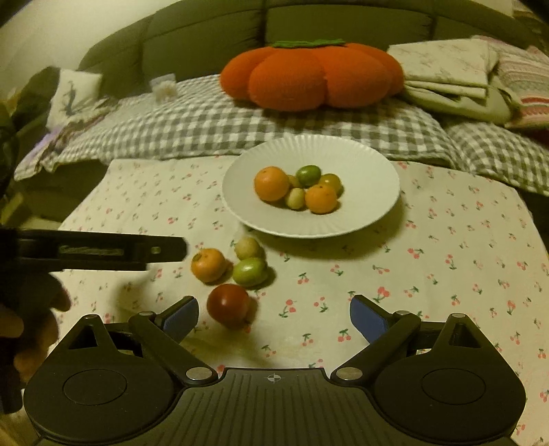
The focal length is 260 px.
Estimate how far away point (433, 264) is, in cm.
22.5
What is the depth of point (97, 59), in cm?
82.1
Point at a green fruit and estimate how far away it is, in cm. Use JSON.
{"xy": [307, 175], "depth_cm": 31.3}
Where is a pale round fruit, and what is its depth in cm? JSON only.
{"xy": [294, 200], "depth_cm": 28.7}
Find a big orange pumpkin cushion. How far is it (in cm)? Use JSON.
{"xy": [349, 74], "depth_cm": 31.7}
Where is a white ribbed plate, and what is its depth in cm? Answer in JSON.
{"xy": [370, 180], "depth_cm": 29.3}
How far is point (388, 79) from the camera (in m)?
0.328
